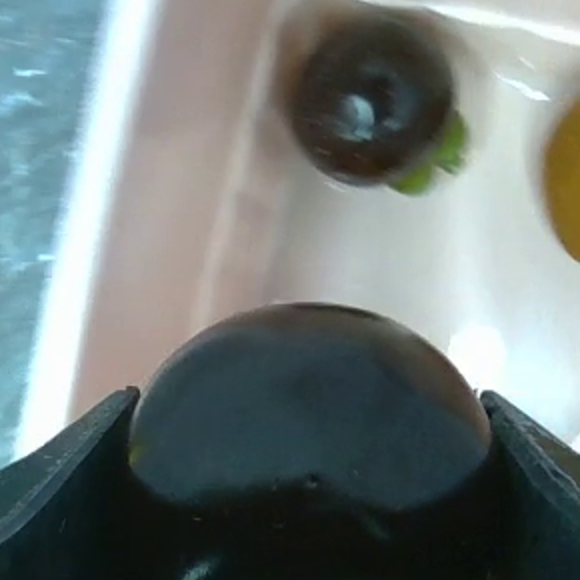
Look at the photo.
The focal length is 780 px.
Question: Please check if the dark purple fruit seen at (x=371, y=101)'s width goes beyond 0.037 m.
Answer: yes

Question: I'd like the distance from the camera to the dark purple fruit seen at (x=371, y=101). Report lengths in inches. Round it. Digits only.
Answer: 11

